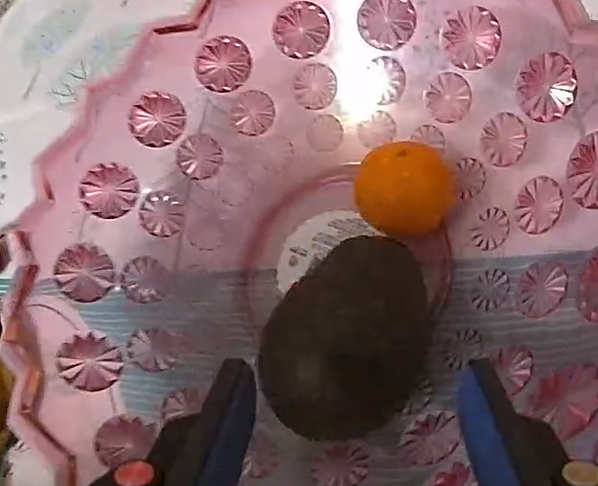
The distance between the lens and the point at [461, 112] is 22.4 centimetres.
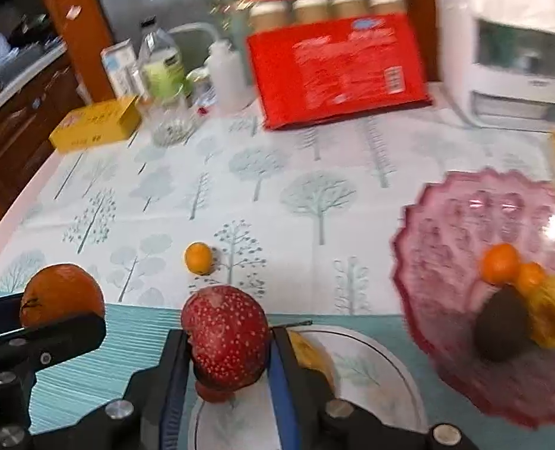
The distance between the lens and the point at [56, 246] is 46.1 centimetres.
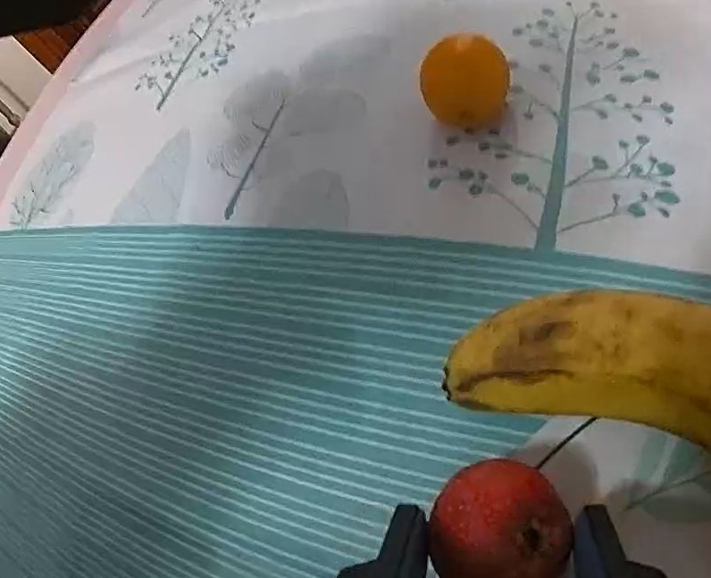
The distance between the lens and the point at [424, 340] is 16.0 centimetres.
